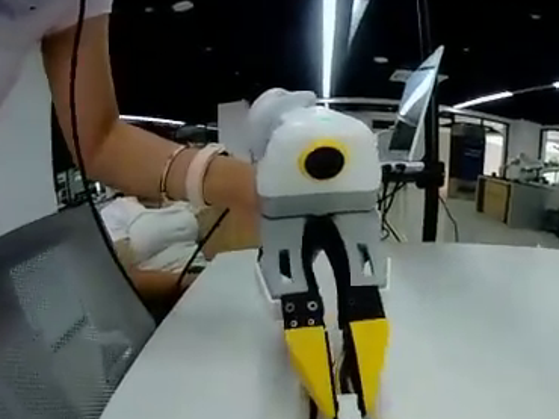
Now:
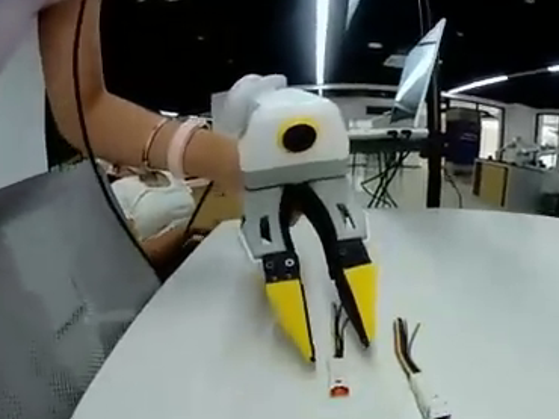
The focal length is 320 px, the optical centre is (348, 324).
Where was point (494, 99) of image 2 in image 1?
[499, 114]
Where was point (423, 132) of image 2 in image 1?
[418, 165]
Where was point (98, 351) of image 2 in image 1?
[103, 390]
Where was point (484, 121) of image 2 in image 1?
[488, 137]
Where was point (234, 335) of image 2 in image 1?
[227, 381]
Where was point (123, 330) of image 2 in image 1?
[126, 366]
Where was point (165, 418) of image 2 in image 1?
out of view
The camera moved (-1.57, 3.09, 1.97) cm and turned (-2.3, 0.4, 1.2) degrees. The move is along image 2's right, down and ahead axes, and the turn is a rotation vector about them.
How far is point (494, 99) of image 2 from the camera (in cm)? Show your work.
In image 1: (499, 114)
Lens distortion: too large to triangulate
Estimated depth ~ 459.3 cm
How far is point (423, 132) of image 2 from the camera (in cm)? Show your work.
In image 1: (418, 165)
Lens distortion: too large to triangulate
Estimated depth ~ 48.2 cm
